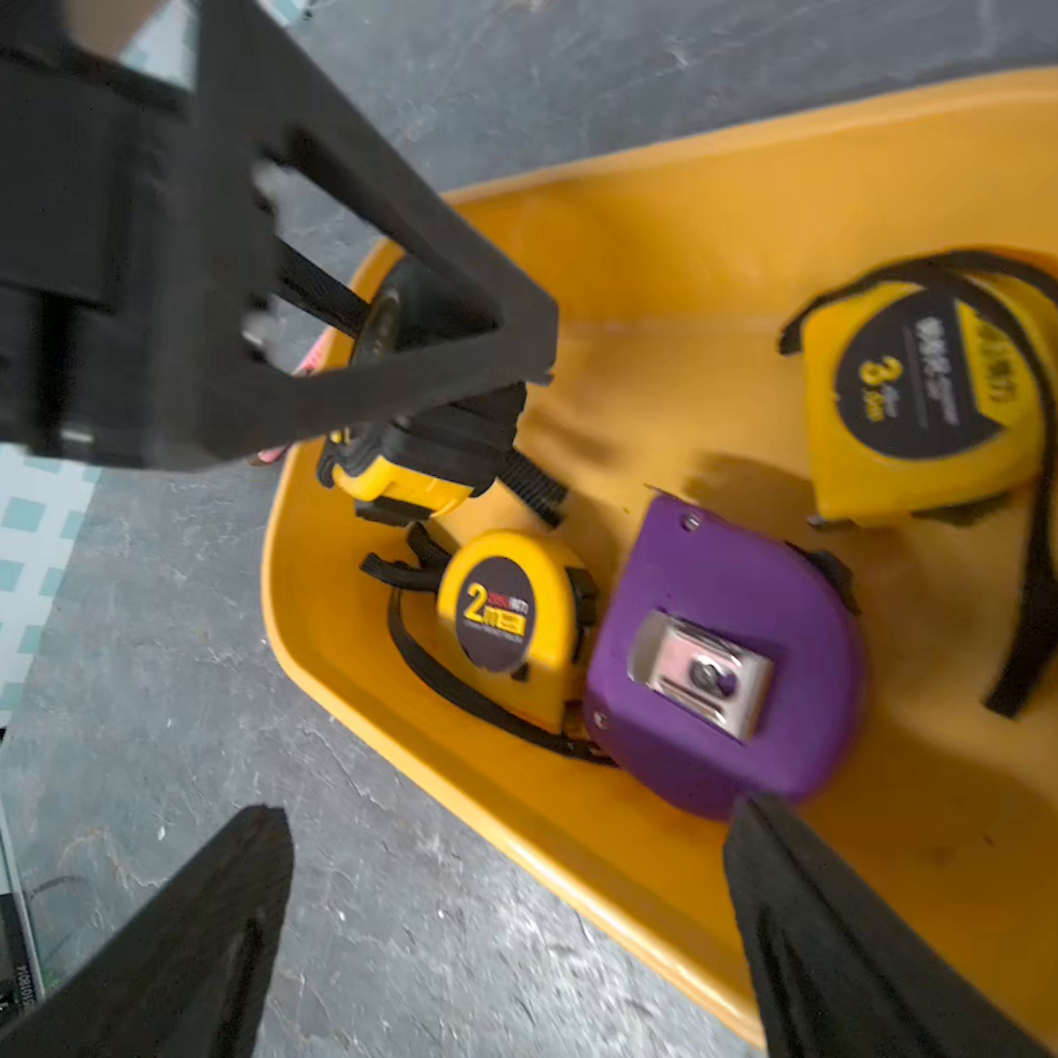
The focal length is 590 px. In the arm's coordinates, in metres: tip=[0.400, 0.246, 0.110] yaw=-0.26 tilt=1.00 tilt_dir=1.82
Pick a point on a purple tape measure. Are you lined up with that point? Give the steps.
Purple tape measure: at (717, 659)
Where the gripper would land if lowered straight down: (686, 816)
Error right in the image ≈ 0.015 m
Error up in the image ≈ 0.034 m
Image right, in the arm's axes = (cos(yaw), sin(yaw)) = (cos(-0.26), sin(-0.26)) = (0.966, -0.257)
Image up, in the arm's axes = (-sin(yaw), cos(yaw)) = (0.257, 0.966)
Move = error right × image right + error up × image up = 0.015 × (0.966, -0.257) + 0.034 × (0.257, 0.966) = (0.023, 0.029) m
Goal = tip + move = (0.400, 0.246) + (0.023, 0.029) = (0.423, 0.275) m
Length of the move = √(0.023² + 0.029²) = 0.037 m
Lined up (within 0.02 m)? 0.037 ≥ 0.02, so no
